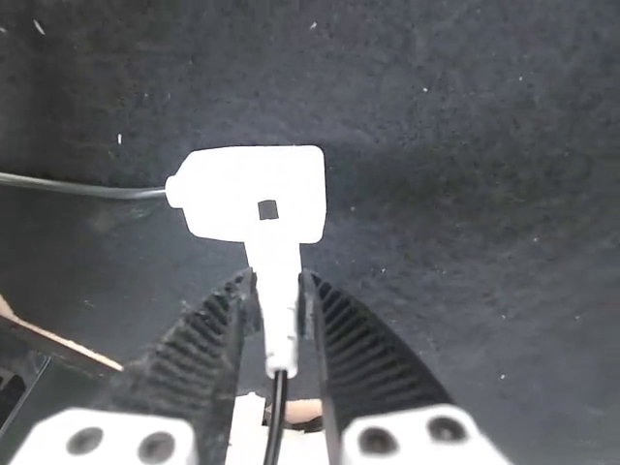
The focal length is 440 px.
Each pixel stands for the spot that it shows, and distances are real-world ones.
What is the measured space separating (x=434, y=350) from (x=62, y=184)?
175mm

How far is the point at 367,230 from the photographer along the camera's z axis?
170 mm

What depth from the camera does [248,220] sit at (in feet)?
0.442

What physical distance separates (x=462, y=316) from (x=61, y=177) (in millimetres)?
173

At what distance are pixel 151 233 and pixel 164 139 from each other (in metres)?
0.044

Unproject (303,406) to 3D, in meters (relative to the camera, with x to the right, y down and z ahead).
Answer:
(-0.001, 0.098, 0.240)

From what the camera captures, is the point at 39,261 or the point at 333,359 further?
the point at 39,261

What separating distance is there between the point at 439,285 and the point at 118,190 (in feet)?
0.438

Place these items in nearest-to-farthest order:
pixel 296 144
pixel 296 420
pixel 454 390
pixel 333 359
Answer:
1. pixel 333 359
2. pixel 296 144
3. pixel 454 390
4. pixel 296 420

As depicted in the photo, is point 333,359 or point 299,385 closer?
point 333,359

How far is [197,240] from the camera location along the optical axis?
180mm

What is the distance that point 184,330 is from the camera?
0.103m

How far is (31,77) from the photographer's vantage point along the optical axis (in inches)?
5.69

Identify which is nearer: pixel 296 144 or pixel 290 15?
pixel 290 15

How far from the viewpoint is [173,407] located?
81 millimetres

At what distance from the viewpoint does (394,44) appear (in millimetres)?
130

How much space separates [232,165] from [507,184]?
0.311 ft

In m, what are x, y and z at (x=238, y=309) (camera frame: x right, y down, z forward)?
(-0.017, 0.021, 0.113)

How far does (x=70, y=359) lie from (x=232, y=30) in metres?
0.192

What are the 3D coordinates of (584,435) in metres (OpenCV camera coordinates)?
(0.154, 0.115, 0.242)

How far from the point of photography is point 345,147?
15.1 centimetres

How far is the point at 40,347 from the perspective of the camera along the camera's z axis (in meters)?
0.228

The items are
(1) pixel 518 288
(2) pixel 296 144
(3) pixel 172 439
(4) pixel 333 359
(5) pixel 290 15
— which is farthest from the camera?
(1) pixel 518 288
